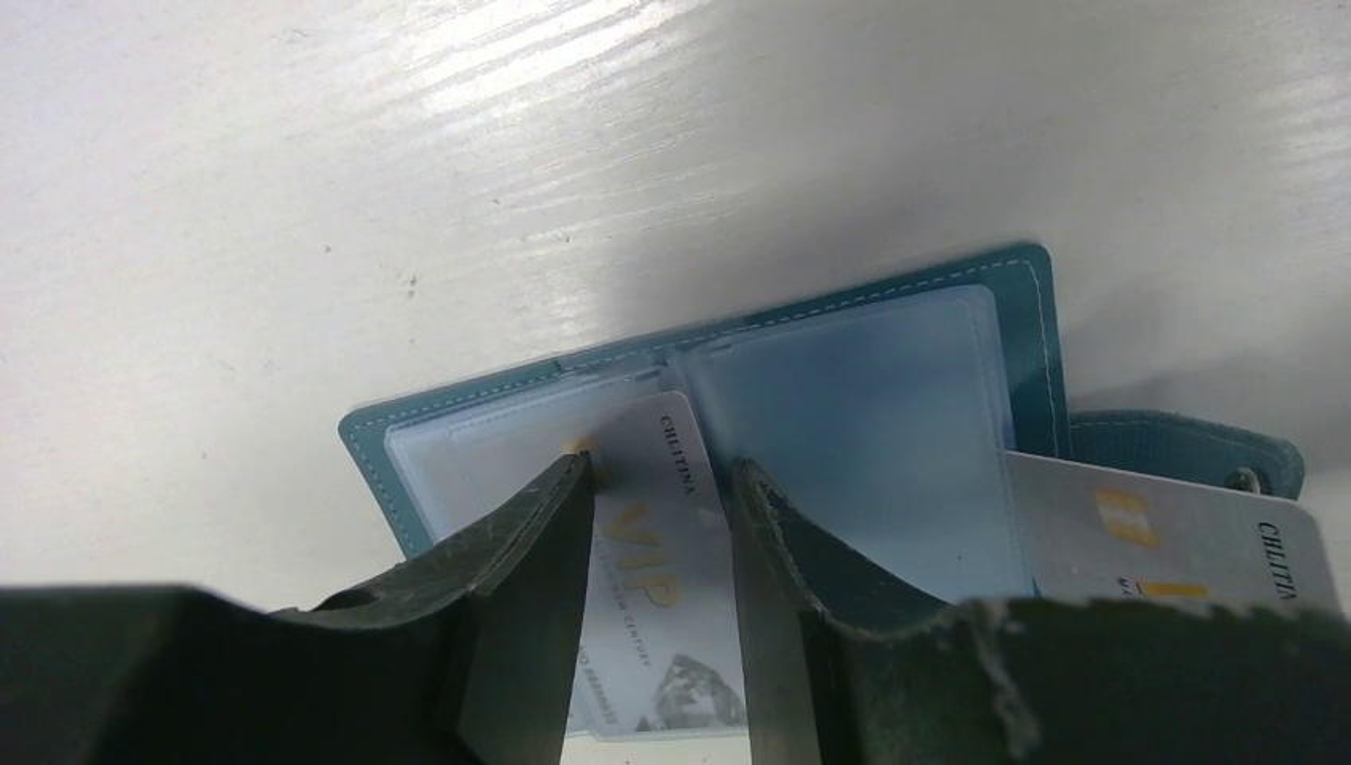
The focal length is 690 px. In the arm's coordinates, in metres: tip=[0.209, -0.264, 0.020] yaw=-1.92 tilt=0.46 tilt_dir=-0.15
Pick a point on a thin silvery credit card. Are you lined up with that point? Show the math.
Thin silvery credit card: pixel (1133, 534)
Where the gripper would land: (663, 467)
Gap right in the picture ≈ 0.086 m
Gap up in the picture ≈ 0.005 m, ignoring height (the point only appears below the landing spot because of the viewpoint)
Picture right, in the arm's axes = (cos(yaw), sin(yaw)) = (cos(-1.92), sin(-1.92)) = (-0.342, -0.940)
Picture up, in the arm's axes = (-sin(yaw), cos(yaw)) = (0.940, -0.342)
Move = gap right * picture right + gap up * picture up = 0.086 * (-0.342, -0.940) + 0.005 * (0.940, -0.342) = (-0.025, -0.083) m
Target = tip + move = (0.209, -0.264) + (-0.025, -0.083) = (0.184, -0.347) m
Distance to move = sqrt((-0.025)^2 + (-0.083)^2) = 0.087 m
Lined up (within 0.02 m)? 0.087 >= 0.02, so no
